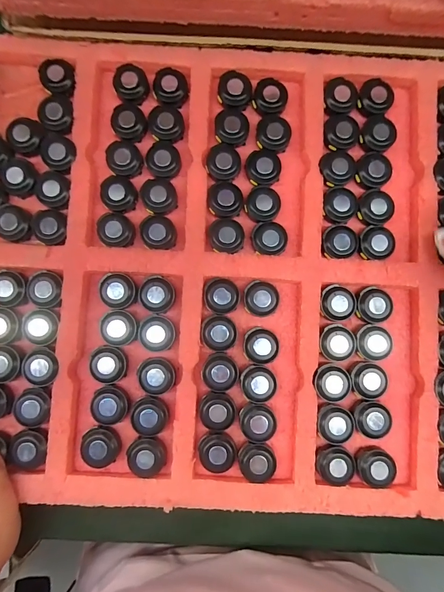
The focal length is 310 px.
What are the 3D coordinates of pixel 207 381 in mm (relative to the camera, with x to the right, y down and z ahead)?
(-12, 70, 253)

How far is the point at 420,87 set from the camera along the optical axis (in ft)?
0.88

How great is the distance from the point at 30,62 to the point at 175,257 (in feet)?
0.69

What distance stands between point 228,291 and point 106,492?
0.608 ft

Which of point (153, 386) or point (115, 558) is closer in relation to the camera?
point (153, 386)

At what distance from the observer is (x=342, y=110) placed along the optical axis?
0.27 meters

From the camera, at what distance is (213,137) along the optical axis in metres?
0.27

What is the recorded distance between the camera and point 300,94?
0.28 metres

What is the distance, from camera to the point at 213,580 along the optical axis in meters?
0.22

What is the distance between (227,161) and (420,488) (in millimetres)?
308

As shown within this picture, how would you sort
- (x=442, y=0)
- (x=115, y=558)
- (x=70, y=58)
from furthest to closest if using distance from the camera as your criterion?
(x=115, y=558) → (x=70, y=58) → (x=442, y=0)

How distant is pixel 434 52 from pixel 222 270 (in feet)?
0.84

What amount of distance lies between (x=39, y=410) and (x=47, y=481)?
0.05m

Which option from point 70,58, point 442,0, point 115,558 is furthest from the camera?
point 115,558

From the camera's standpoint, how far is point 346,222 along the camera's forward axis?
0.894 ft

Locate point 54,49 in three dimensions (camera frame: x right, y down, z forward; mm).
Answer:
(-140, -206, 261)

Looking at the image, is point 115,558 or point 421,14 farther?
point 115,558

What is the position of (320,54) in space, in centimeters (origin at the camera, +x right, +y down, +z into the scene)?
(8.4, -20.6, 26.6)

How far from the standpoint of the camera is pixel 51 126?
0.26 meters

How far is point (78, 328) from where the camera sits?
0.831 ft

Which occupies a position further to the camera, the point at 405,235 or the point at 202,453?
the point at 405,235

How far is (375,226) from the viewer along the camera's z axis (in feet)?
0.87

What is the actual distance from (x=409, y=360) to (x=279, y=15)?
29.4 cm
